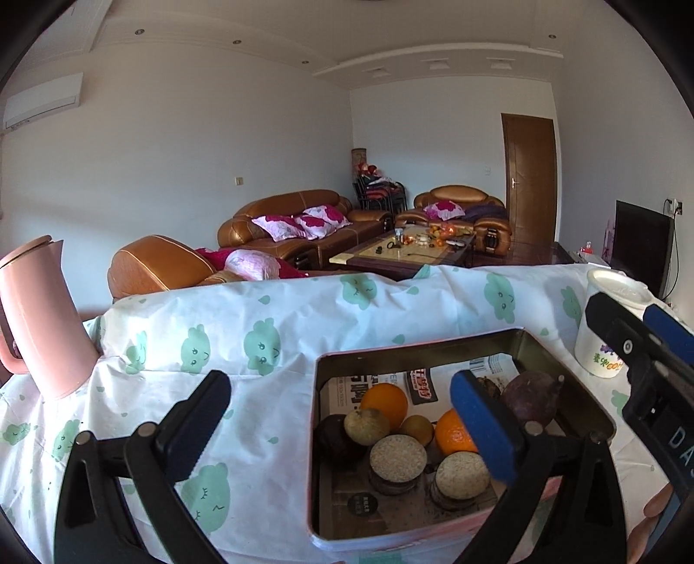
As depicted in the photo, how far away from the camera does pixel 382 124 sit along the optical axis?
12.502 ft

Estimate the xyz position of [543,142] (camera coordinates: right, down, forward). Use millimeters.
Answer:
(3124, -2353, 2624)

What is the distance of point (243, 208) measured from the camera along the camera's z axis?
2.58m

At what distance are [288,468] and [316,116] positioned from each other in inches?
167.33

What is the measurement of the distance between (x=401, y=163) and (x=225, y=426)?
4563mm

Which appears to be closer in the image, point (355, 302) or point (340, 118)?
point (355, 302)

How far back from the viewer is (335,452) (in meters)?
0.15

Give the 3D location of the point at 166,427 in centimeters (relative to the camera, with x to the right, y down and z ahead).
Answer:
(-5.2, 3.9, 6.0)

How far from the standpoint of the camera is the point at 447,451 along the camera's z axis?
0.14m

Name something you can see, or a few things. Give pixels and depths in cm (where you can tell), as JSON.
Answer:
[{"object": "dark purple round fruit", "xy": [531, 397], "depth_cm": 13.8}, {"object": "pink-sided tin", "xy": [417, 343]}, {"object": "patterned cloth", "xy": [260, 339], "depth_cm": 27.9}, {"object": "pink jug", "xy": [39, 321]}]

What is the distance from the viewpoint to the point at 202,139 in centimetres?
205.4

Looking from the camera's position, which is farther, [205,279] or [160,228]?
[160,228]

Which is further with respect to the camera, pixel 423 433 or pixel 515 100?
pixel 515 100

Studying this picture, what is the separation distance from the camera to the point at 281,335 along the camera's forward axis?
11.03 inches

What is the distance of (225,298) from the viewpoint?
1.009 feet

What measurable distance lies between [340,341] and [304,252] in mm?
1974

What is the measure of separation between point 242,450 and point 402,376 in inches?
5.96

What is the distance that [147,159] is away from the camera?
5.418 feet
